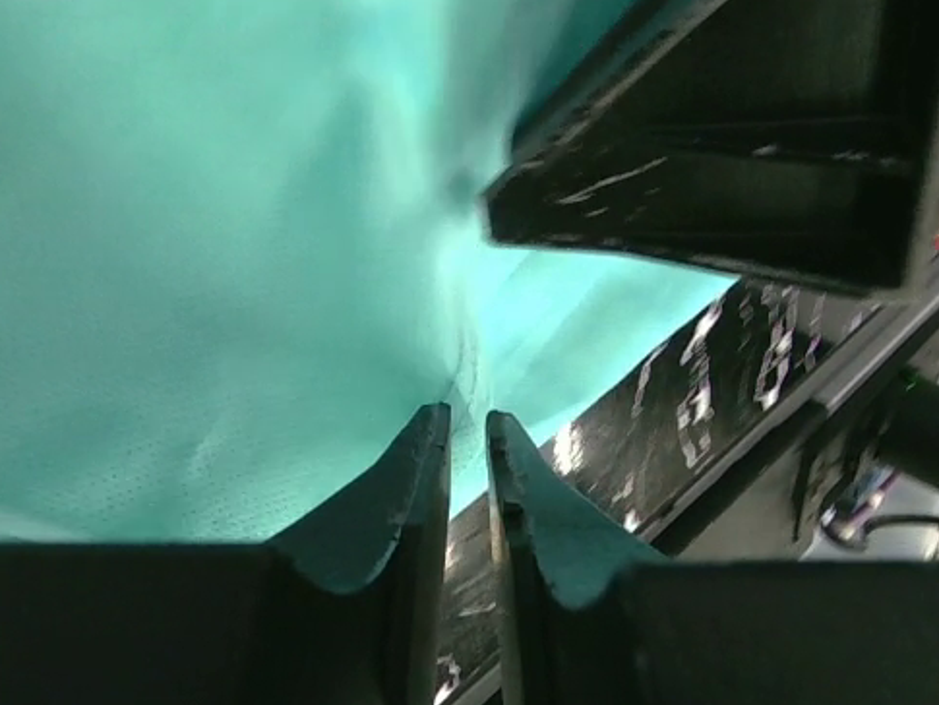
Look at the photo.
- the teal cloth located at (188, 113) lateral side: Left.
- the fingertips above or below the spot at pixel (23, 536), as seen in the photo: Above.
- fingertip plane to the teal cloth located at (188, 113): 2.6 cm.
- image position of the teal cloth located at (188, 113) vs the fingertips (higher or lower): Higher.
